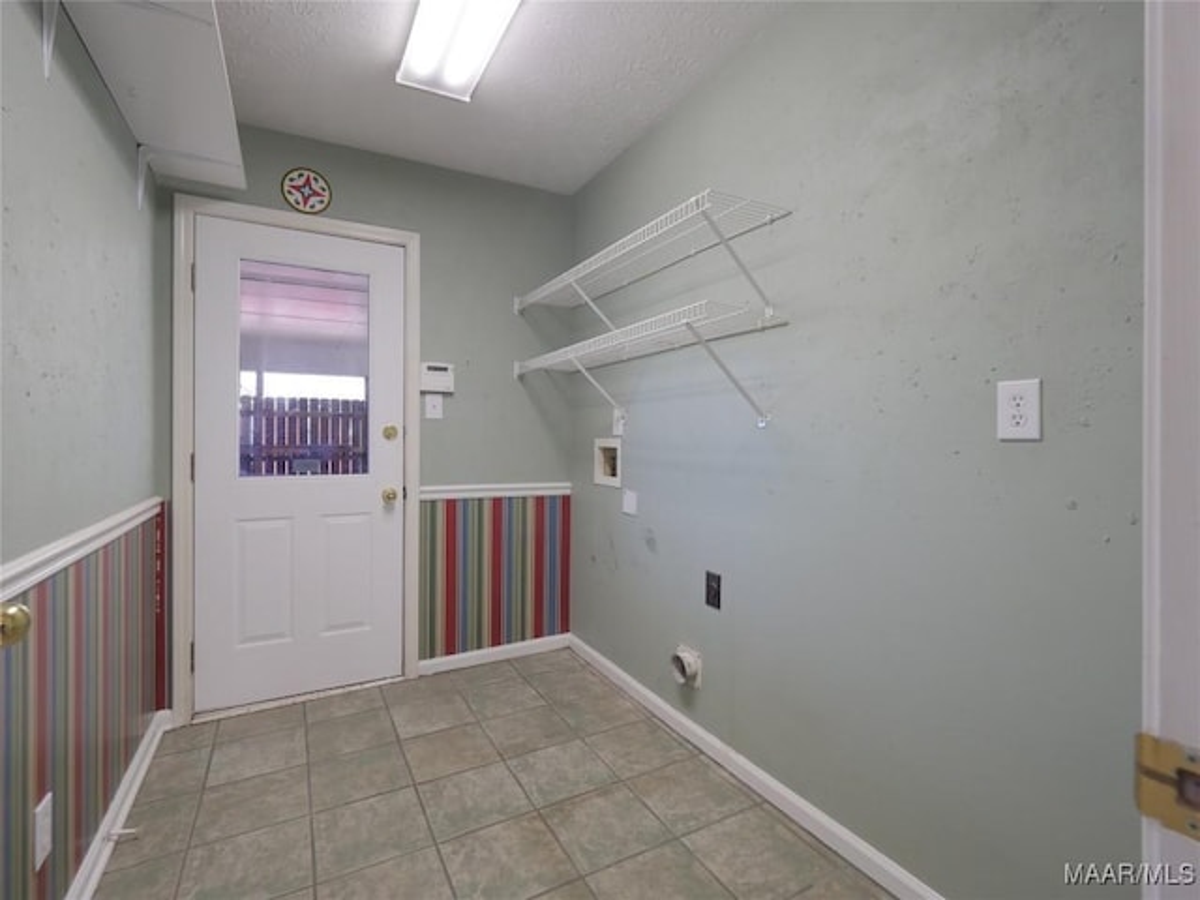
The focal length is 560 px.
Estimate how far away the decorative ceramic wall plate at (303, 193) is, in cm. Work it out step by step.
Edges: (280, 191), (332, 191)
Actual span ≈ 23.7 cm
Apparent span = 332 − 280 = 52 px
Depth = focal length × actual span ÷ apparent span = 560 × 23.7 ÷ 52 = 255.2 cm
